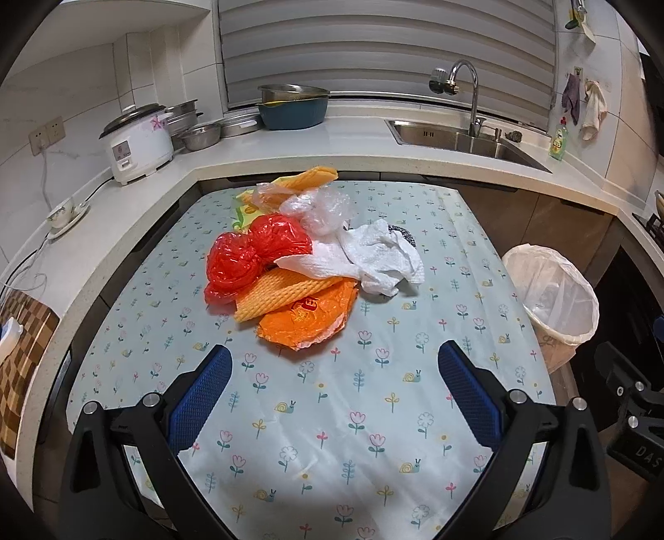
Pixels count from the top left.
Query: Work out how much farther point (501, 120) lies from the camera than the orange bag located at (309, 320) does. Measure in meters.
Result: Point (501, 120) sits 0.594 m further back.
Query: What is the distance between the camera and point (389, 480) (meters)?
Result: I'd estimate 0.168 m.
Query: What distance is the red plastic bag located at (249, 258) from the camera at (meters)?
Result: 0.293 m from the camera.
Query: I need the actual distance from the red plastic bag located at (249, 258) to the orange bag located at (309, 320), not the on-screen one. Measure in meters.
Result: Estimated: 0.102 m.
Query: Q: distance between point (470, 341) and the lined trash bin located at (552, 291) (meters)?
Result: Straight line: 0.377 m.
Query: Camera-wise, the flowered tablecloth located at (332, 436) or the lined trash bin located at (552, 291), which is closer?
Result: The flowered tablecloth is closer.
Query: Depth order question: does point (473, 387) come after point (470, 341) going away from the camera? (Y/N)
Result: N
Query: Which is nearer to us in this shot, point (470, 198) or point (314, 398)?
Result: Point (314, 398), by the look of it.
